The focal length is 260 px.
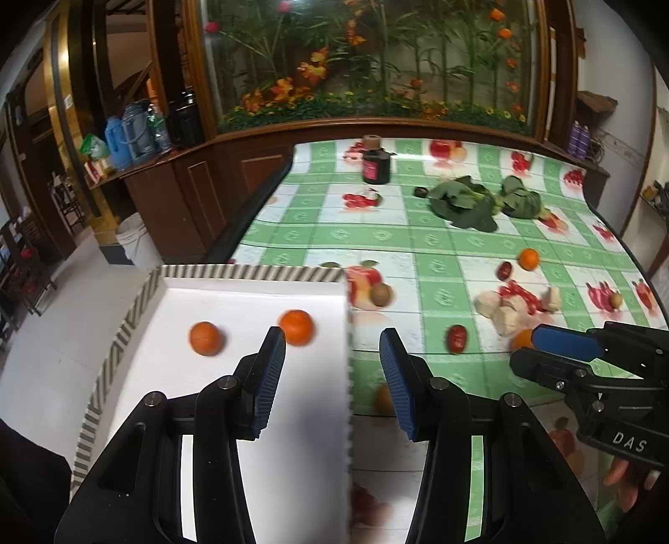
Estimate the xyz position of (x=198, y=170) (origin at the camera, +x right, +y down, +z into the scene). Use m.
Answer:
(-0.707, -0.548, 1.162)

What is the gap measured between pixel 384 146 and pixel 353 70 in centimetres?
78.8

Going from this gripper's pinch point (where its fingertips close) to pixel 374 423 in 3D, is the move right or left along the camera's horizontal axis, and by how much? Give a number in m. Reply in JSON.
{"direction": "right", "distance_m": 0.033}

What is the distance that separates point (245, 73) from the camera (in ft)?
3.139

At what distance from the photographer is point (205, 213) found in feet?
4.363

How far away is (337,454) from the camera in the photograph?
0.502 feet

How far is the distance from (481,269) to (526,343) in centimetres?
12.6

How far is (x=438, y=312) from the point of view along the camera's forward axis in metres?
0.245

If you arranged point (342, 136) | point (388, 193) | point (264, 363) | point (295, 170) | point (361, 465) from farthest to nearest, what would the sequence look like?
1. point (342, 136)
2. point (295, 170)
3. point (388, 193)
4. point (361, 465)
5. point (264, 363)

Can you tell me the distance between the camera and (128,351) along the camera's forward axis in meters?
0.190

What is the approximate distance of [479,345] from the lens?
0.211 metres

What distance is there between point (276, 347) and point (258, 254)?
0.250 m

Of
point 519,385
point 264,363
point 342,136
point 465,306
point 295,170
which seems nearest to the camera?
point 264,363

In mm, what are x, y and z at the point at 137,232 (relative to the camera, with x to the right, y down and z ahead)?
(-1281, -271, 1328)

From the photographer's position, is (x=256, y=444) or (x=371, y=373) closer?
(x=256, y=444)

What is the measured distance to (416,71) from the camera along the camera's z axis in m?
0.921

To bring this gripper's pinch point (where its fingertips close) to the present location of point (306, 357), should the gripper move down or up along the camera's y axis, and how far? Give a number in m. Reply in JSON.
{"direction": "down", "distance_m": 0.039}

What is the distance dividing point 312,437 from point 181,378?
130 mm

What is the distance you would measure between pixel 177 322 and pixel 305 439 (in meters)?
0.178

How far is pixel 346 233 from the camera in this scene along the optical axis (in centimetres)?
35.2

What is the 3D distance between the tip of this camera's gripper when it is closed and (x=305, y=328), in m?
0.090

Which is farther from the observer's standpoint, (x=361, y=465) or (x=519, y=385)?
(x=519, y=385)

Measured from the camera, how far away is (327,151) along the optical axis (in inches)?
21.37

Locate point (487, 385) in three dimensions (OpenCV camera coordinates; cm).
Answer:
(13.7, 9.9, 18.1)

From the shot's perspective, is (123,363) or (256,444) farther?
(123,363)

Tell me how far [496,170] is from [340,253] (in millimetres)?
450

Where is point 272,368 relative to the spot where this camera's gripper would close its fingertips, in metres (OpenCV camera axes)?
(-0.023, 0.003, -0.036)
